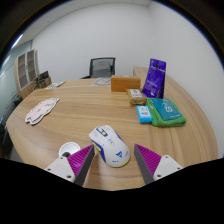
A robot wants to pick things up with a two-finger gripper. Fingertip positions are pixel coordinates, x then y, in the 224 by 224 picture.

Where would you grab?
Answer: [[94, 154], [123, 138]]

